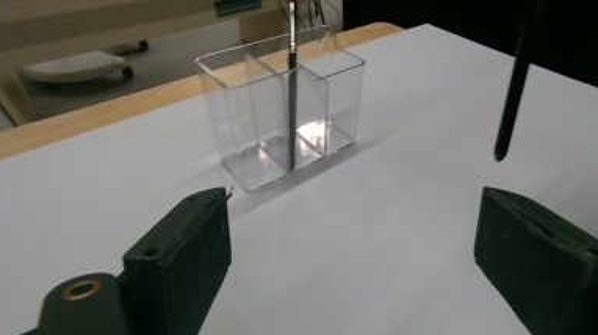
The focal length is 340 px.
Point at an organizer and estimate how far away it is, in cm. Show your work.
Pixel: (260, 163)
Endpoints: (273, 37), (306, 166)
Size in the image = √((306 − 273)² + (166 − 37)²) = 133 px
Real size ≈ 11.5 cm
Distance = focal length × real size ÷ size in the image = 340 × 11.5 ÷ 133 = 29.4 cm
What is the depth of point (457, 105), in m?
0.402
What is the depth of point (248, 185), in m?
0.290
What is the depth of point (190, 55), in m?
1.863
